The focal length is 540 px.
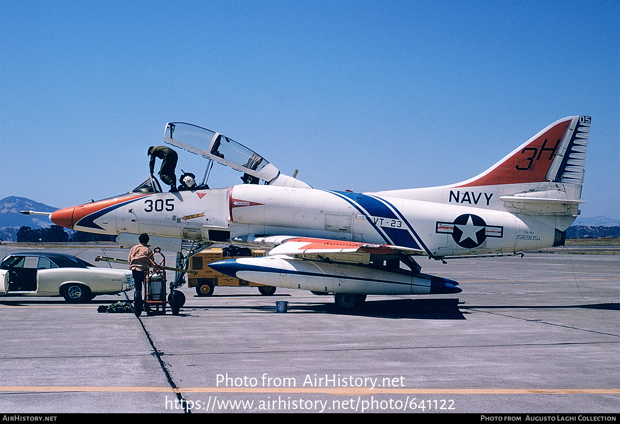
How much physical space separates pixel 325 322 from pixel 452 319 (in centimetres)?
299

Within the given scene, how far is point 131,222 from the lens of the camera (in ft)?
49.1

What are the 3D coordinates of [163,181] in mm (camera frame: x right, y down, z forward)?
(-4102, -862, 15219)

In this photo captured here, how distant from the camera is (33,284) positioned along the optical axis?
1524cm

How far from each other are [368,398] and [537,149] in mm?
11668

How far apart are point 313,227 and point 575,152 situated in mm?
7688

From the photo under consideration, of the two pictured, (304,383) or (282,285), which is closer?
(304,383)

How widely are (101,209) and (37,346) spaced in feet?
23.2

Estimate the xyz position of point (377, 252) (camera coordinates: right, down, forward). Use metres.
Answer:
(1.61, 0.97, 12.98)

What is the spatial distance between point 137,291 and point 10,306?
447cm

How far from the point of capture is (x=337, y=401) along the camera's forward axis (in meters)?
5.76

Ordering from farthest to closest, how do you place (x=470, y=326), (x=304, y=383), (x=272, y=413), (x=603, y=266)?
(x=603, y=266)
(x=470, y=326)
(x=304, y=383)
(x=272, y=413)

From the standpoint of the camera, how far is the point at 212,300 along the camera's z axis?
16578 mm

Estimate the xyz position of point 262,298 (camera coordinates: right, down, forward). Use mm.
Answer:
(-1522, 2747, 17328)

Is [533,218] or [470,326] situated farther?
[533,218]

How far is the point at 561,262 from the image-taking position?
141ft

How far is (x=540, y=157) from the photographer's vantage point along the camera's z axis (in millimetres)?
15297

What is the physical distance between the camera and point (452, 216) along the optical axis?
49.2 feet

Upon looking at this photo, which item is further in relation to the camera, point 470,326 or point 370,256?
point 370,256

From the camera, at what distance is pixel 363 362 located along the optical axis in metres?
7.69

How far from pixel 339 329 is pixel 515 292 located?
36.5 feet

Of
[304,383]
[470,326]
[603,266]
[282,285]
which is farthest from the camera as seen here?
[603,266]

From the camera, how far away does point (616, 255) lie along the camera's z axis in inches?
2205
